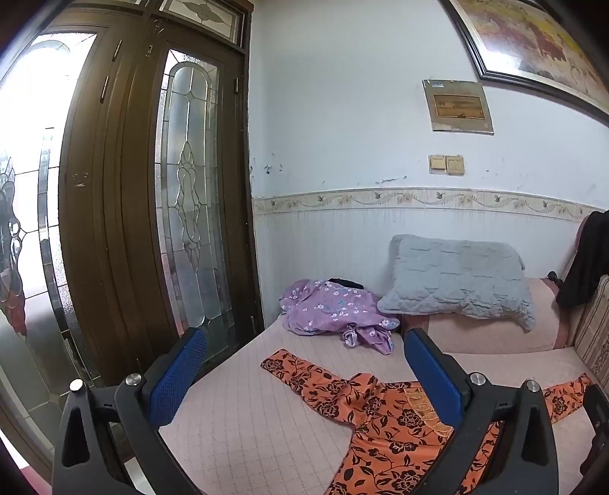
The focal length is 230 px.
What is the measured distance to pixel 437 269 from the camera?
0.764m

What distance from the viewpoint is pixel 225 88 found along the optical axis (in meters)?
0.984

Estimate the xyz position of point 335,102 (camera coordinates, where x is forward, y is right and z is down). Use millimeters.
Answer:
(1010, 165, -832)

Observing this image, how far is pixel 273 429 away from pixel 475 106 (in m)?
1.460

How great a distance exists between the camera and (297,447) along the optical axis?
0.393 m

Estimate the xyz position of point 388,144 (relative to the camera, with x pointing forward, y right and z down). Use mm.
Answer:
(956, 401, -555)

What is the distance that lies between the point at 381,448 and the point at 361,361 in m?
0.355

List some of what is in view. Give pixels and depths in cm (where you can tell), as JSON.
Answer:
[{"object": "wooden glass door", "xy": [152, 190]}, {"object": "grey quilted pillow", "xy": [457, 278], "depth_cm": 69.8}, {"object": "crumpled purple flowered garment", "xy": [335, 312], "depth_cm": 86.5}]

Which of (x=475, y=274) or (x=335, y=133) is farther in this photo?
(x=335, y=133)

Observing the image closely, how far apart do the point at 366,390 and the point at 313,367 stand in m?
0.215

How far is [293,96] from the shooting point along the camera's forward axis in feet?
3.595

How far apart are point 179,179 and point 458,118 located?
130.1cm

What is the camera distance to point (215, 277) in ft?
3.576

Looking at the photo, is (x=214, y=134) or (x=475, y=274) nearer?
(x=475, y=274)

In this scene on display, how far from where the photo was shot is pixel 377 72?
2.834ft

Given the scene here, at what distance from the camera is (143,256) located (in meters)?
0.730

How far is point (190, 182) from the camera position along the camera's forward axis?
2.991 feet

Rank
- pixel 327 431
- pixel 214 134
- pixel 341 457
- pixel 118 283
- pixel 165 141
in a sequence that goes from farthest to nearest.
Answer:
1. pixel 214 134
2. pixel 165 141
3. pixel 118 283
4. pixel 327 431
5. pixel 341 457
